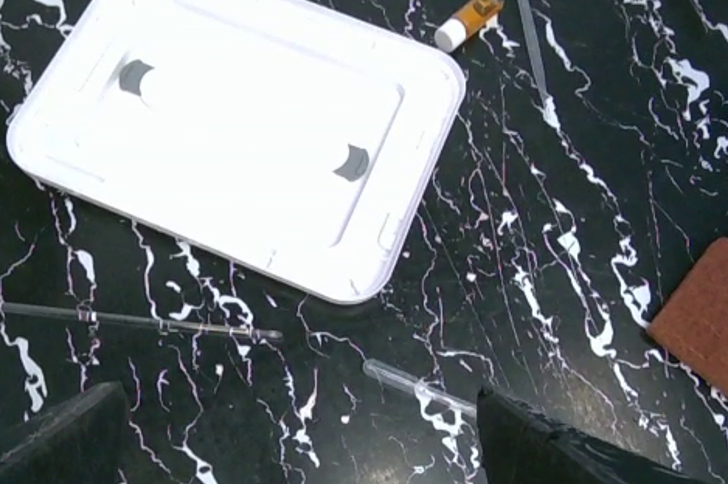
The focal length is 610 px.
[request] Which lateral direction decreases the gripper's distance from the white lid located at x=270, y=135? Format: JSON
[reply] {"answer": "left"}
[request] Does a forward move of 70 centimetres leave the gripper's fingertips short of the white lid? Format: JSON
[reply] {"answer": false}
